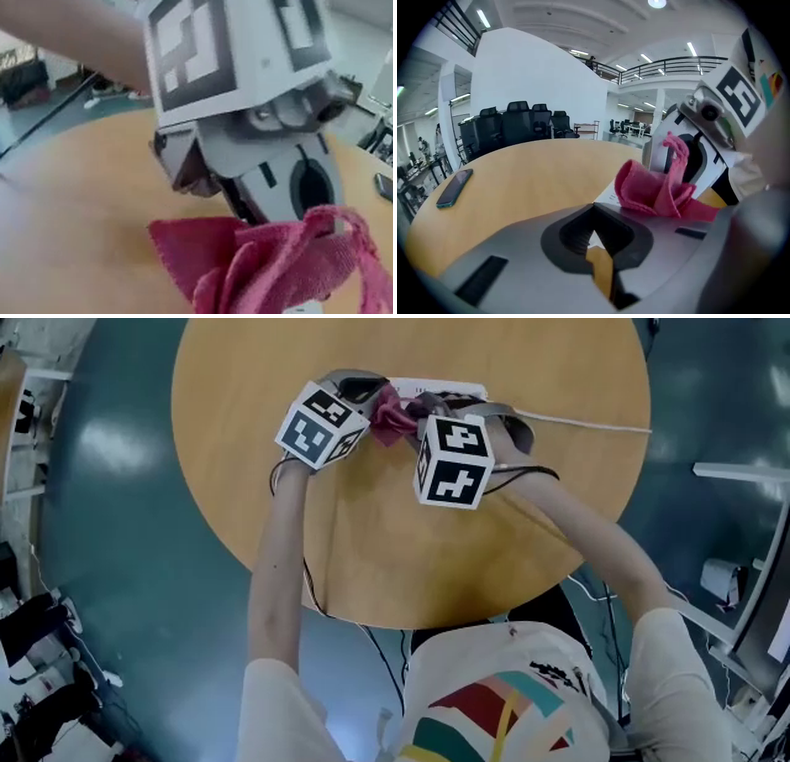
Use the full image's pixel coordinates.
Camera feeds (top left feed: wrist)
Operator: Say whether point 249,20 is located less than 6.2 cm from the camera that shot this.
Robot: No
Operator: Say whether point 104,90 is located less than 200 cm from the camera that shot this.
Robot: No
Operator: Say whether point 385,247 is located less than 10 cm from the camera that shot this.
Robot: No
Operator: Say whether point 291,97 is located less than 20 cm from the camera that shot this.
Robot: Yes
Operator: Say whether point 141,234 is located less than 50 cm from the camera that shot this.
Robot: Yes
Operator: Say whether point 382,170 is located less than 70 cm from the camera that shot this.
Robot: Yes
